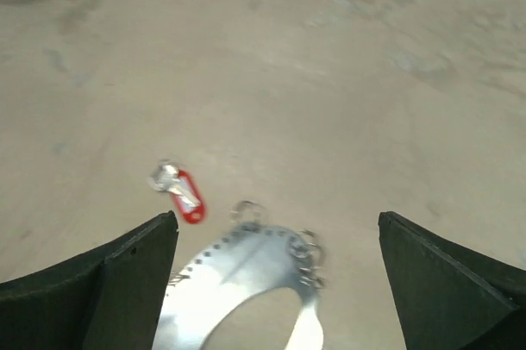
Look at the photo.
The fingertips would draw even with the small red-headed metal key after a forward move of 0.11 m.
The small red-headed metal key is positioned to the gripper's left.
